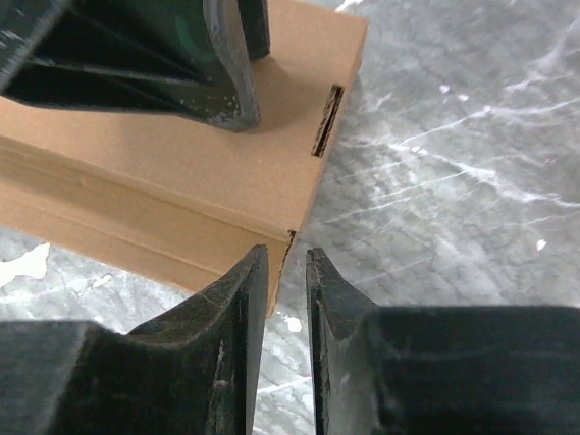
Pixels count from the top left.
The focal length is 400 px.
Give me the depth of the spot at x=145, y=85.
[A] 11.6 centimeters
[B] 20.0 centimeters
[A]
Give me the depth of the spot at x=300, y=351.
[A] 20.6 centimeters
[B] 13.9 centimeters
[A]
Give me the depth of the spot at x=363, y=185.
[A] 10.0 centimeters
[B] 20.6 centimeters
[B]
